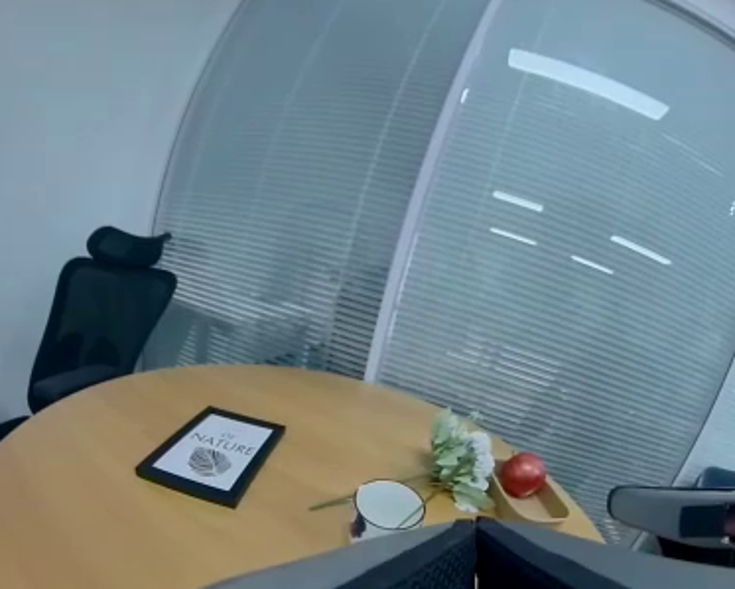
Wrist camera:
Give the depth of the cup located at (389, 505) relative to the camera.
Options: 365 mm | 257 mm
257 mm

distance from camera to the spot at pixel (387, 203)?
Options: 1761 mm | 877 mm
877 mm

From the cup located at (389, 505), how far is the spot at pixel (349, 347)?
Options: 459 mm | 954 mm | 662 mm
662 mm

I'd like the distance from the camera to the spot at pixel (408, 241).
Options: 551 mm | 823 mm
823 mm

